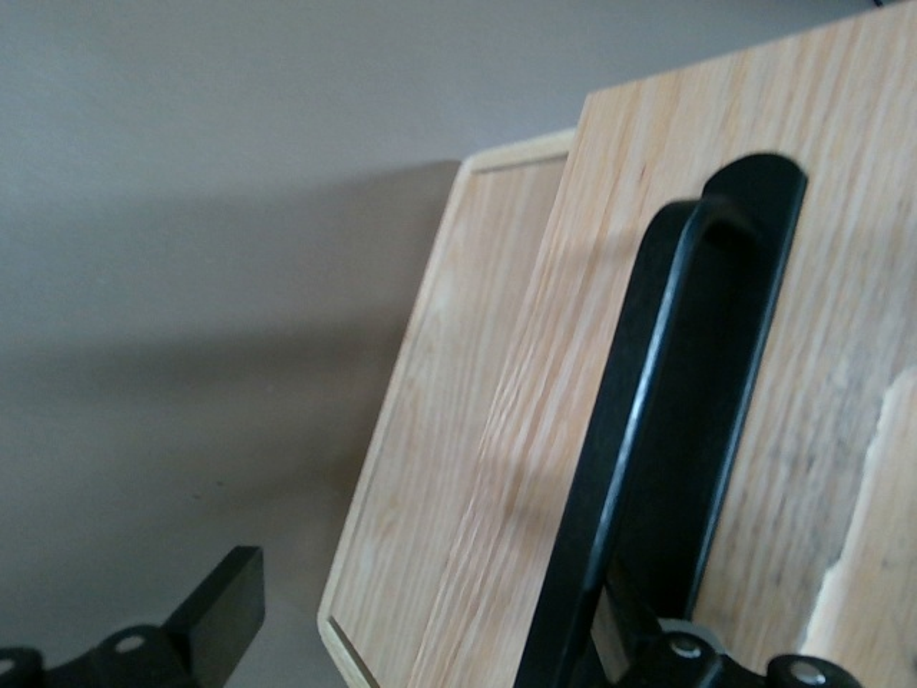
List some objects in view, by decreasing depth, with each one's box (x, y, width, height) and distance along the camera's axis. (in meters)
- light wooden panel: [320, 132, 252, 553]; 0.329 m
- light wooden door: [320, 3, 597, 685]; 0.295 m
- light wooden panel: [553, 3, 364, 666]; 0.139 m

